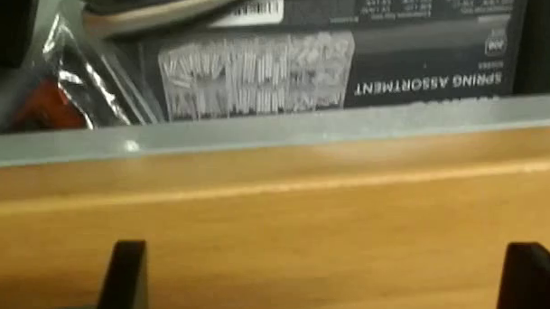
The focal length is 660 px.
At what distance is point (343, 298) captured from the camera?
27.3 centimetres

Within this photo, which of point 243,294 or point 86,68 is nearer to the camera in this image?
point 243,294

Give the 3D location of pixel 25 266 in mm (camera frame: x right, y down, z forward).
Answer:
(-92, 41, 237)

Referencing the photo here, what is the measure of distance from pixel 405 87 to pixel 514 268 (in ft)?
0.740

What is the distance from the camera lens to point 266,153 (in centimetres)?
27.3

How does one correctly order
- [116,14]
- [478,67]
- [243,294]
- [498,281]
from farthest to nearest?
[478,67] → [116,14] → [498,281] → [243,294]

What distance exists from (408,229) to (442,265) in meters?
0.024

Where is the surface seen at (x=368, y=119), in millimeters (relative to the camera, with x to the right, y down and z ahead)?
(42, -16, 309)

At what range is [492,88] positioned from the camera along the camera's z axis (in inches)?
15.32

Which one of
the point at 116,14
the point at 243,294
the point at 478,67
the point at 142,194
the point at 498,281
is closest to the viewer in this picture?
the point at 142,194

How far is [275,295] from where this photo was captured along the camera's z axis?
0.265 m

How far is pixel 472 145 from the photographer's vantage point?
0.282m

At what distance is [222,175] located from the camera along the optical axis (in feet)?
0.827

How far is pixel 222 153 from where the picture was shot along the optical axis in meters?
0.272

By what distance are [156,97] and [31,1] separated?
3.11 inches

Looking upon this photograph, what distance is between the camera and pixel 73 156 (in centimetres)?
26.6

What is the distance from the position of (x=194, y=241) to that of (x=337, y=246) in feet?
0.184

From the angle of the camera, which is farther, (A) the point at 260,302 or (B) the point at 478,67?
(B) the point at 478,67

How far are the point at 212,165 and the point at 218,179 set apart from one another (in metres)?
0.014

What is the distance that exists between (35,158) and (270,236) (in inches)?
3.98

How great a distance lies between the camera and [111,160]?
0.864ft

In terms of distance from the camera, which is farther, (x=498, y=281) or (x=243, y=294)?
(x=498, y=281)

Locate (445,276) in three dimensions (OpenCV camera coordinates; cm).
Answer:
(6.9, 5.0, 27.8)
